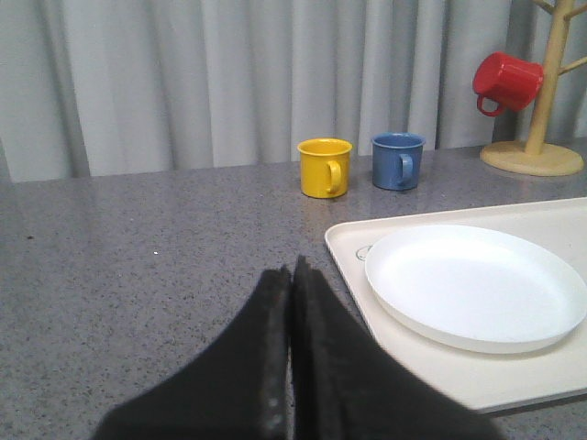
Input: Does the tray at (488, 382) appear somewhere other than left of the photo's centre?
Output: yes
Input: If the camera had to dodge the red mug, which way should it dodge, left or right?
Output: left
